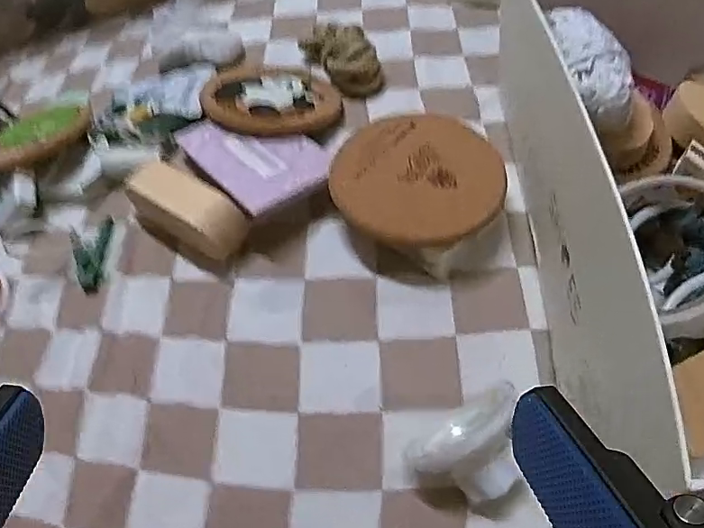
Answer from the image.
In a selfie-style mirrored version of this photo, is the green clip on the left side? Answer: No.
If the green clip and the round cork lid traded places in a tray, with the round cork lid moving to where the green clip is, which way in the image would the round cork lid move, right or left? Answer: Left.
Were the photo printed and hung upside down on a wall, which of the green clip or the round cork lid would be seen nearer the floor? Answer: The round cork lid.
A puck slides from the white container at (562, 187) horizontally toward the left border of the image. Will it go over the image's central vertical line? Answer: Yes.
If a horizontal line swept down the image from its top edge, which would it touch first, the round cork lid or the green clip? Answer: The round cork lid.
